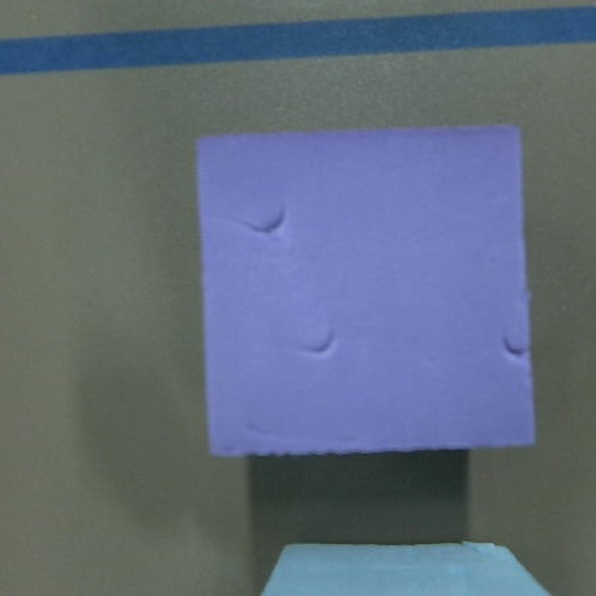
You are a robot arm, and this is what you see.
The purple block at pixel x=367, y=299 has a width of 0.06 m.
The distance from the blue block at pixel x=442, y=583 to the purple block at pixel x=367, y=299 is 0.07 m.
The camera's distance to the purple block at pixel x=367, y=299 comes out to 0.11 m.
